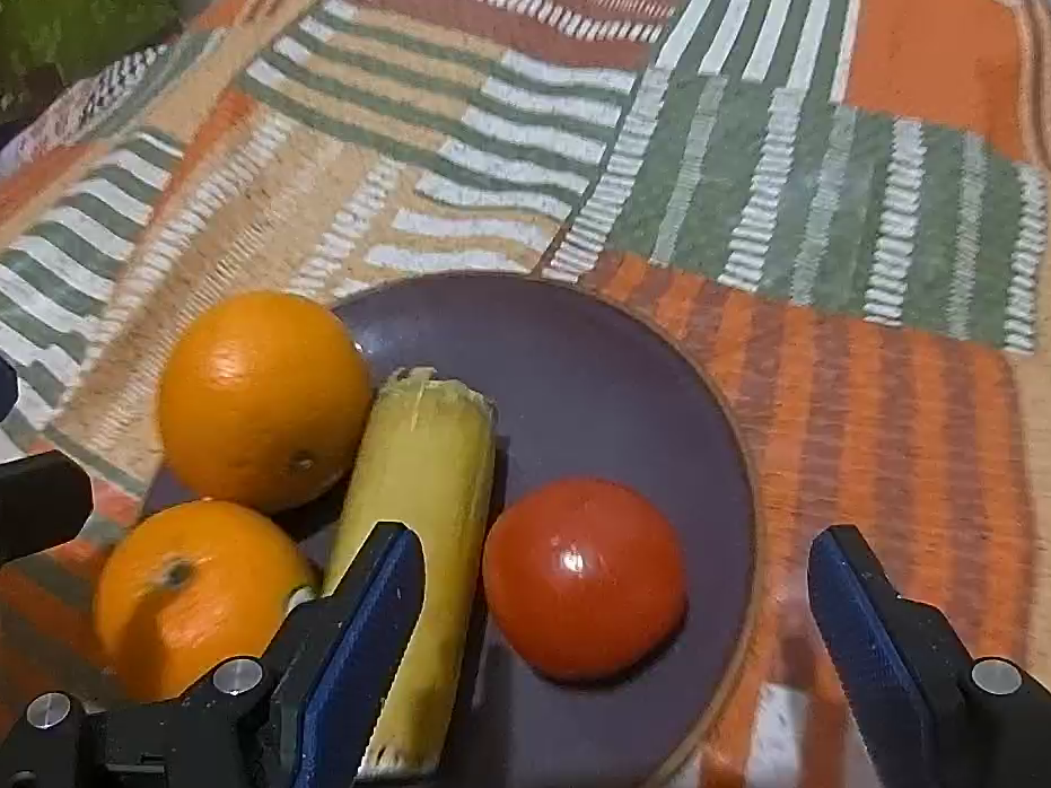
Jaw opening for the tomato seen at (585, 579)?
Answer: about 4.7 centimeters
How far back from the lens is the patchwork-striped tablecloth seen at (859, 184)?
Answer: about 30.7 centimeters
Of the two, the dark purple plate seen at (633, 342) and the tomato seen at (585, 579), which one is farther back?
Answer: the dark purple plate
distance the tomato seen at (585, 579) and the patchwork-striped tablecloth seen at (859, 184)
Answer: about 24.0 centimeters
